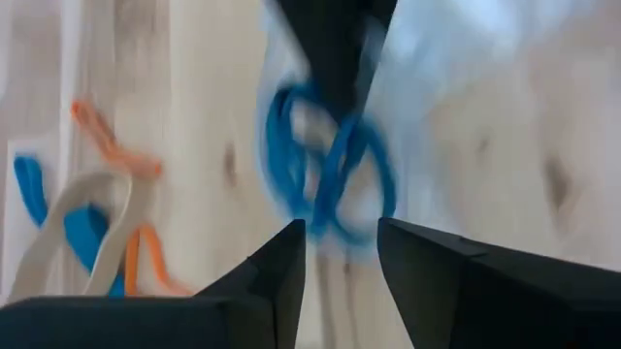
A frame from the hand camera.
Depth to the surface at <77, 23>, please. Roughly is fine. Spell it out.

Two hundred thirty millimetres.

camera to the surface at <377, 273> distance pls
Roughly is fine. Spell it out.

One hundred seventy-seven millimetres.

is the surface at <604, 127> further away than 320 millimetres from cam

No.

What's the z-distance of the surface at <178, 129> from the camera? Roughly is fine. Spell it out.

Two hundred seven millimetres.

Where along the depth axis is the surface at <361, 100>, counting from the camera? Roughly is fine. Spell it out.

One hundred nineteen millimetres.

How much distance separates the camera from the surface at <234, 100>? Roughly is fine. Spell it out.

Two hundred three millimetres.

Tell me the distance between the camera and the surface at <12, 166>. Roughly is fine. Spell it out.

Two hundred twenty-three millimetres.

